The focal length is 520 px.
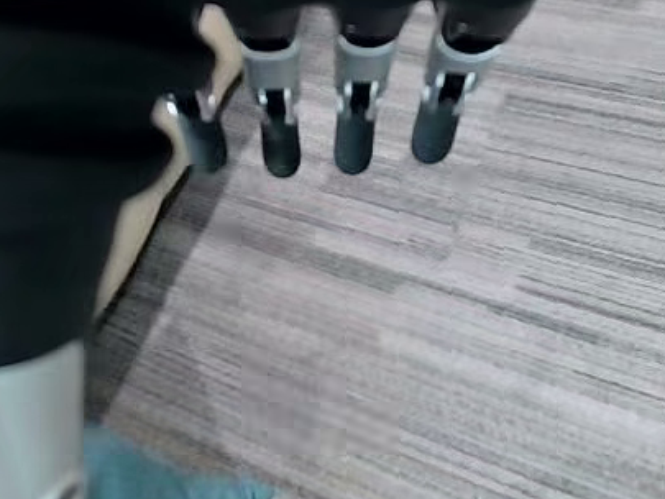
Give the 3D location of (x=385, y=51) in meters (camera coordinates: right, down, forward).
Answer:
(0.014, -0.054, 0.142)

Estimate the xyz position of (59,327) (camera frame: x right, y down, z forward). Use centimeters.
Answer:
(-3.4, 1.0, 6.3)

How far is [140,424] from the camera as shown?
0.665m

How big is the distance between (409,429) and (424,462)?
3.8 cm

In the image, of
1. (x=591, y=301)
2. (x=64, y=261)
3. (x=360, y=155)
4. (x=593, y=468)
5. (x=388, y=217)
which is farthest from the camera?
(x=388, y=217)

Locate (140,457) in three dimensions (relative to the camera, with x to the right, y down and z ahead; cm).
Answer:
(-18.6, 20.1, 50.2)

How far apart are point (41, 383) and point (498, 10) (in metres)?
0.093

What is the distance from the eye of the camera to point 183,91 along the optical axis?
65mm

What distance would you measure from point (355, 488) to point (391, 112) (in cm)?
55.1

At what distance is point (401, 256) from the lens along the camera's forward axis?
0.717 m

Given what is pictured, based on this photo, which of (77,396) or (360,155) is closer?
(77,396)

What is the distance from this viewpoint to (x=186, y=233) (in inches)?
30.92

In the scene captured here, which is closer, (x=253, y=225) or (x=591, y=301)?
(x=591, y=301)

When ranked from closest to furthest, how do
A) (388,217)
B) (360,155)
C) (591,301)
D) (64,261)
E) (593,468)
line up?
(64,261) < (360,155) < (593,468) < (591,301) < (388,217)

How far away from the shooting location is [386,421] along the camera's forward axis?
2.046 feet

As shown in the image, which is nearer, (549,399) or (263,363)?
(549,399)

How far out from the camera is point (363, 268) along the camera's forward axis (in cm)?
71.7

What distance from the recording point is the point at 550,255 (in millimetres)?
689

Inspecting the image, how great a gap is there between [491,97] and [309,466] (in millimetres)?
601

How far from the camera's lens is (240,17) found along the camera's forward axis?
4.38 inches

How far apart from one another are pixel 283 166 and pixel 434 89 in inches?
2.72

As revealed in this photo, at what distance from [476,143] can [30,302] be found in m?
0.783

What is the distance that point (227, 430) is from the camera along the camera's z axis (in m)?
0.644
